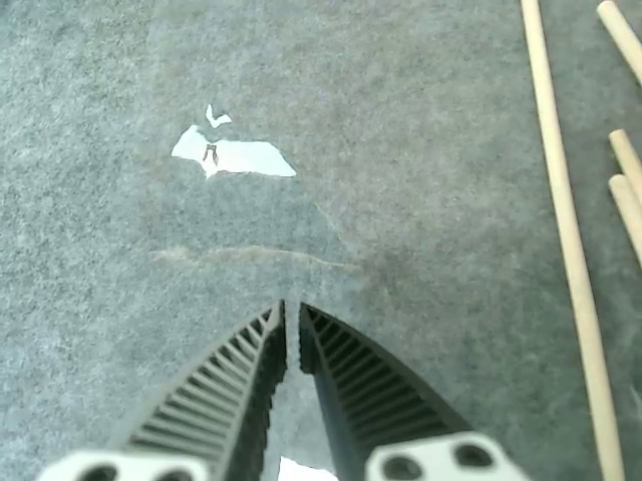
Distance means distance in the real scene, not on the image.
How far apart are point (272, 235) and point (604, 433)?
0.13 m

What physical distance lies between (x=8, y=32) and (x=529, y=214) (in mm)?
295

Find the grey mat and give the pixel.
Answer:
[400, 149]

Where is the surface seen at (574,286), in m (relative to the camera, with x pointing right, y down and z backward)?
(0.083, 0.014, -0.147)

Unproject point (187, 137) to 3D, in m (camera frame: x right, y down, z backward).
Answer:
(-0.060, -0.047, -0.206)

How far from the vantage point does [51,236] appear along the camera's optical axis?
0.21 metres

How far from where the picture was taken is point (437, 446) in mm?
75

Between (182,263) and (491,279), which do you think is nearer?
(491,279)

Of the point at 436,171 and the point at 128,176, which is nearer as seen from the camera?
the point at 436,171

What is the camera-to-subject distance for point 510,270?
0.506 feet

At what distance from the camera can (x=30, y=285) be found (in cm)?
21.0

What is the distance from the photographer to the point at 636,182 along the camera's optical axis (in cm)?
14.9

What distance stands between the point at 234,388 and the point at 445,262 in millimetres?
93

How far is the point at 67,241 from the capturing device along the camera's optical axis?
21.0cm

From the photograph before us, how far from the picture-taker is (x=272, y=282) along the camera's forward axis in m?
0.18

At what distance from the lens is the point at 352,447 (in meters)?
0.08

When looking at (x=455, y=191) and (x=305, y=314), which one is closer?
(x=305, y=314)

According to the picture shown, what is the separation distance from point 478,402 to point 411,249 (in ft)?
0.18
